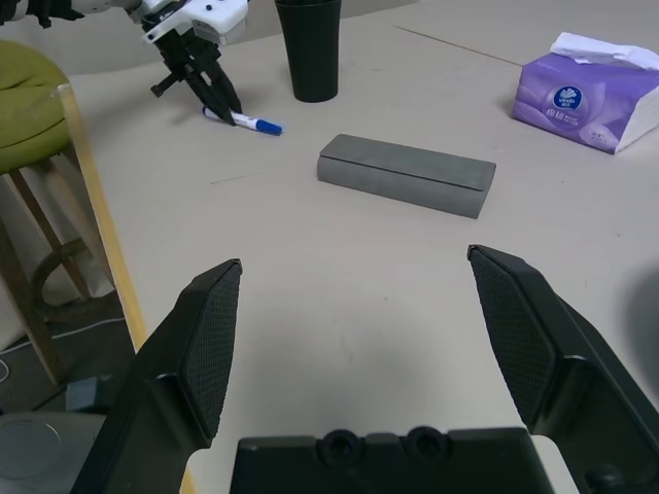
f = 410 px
Q1. If you stretched a string from the surface at (30, 313) straight to the green stool @ (30, 93), how long would it be? [centimetres]
A1. ~54.1 centimetres

Q2. how far the surface at (523, 106) from the surface at (427, 120)
[centimetres]
A2. ~10.6 centimetres

Q3. Am I right that the surface at (30, 313) is closer to the camera than the green stool @ (30, 93), or not? (yes/no)
A3. no

Q4. Is the camera more than 80 centimetres away from the surface at (47, 225)? (yes/no)
A4. yes

Q5. Find the depth of the surface at (427, 120). [centimetres]
A5. ~48.4 centimetres

Q6. Which is the more faraway one, the surface at (74, 349) or the surface at (233, 218)?
A6. the surface at (74, 349)

Q7. depth of the surface at (523, 106)
[centimetres]
A7. ~45.4 centimetres

Q8. Say the depth of the surface at (346, 44). [centimetres]
A8. ~72.6 centimetres

